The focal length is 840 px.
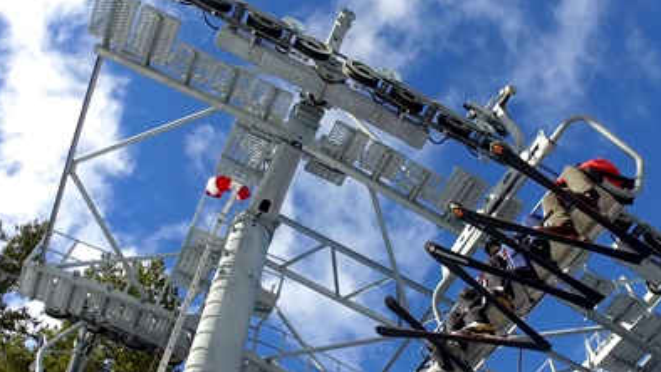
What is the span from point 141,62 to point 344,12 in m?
3.26

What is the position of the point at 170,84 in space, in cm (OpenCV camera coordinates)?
(-243, -154, 1292)

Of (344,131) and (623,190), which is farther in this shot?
(344,131)

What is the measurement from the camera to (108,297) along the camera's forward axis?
1422cm

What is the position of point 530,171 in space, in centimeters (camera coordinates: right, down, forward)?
(227, -16, 943)

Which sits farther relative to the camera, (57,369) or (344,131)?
(57,369)

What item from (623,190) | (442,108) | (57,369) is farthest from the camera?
(57,369)

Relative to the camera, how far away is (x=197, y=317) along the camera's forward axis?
14158 mm

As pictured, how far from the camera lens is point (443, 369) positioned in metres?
12.1

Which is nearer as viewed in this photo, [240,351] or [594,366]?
[240,351]

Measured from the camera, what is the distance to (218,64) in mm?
13085

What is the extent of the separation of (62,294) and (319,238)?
4374 millimetres

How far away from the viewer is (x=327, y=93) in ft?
43.2

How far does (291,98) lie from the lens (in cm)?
1327

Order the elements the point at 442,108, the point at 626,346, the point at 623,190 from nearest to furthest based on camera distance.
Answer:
the point at 623,190 < the point at 442,108 < the point at 626,346

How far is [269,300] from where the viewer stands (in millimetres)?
14887

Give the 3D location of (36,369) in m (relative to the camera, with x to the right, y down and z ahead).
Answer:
(-4.25, 2.66, 12.23)

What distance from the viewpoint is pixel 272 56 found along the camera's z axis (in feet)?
42.3

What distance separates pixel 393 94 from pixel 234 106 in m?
2.50

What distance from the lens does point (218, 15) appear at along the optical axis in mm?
12805

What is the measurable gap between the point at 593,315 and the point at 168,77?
8.57m

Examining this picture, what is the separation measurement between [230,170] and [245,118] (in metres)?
0.93

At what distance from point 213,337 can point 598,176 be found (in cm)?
548
